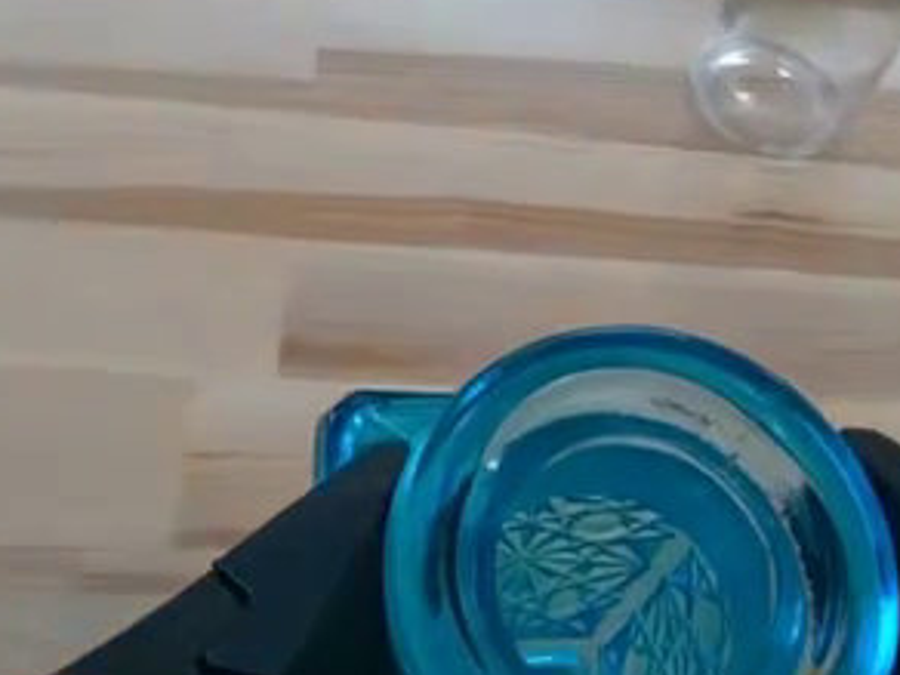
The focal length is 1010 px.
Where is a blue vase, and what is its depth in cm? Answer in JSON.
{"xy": [642, 590], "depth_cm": 9.3}
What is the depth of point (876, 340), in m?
0.320
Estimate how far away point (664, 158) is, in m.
0.334
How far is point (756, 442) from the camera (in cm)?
9.7
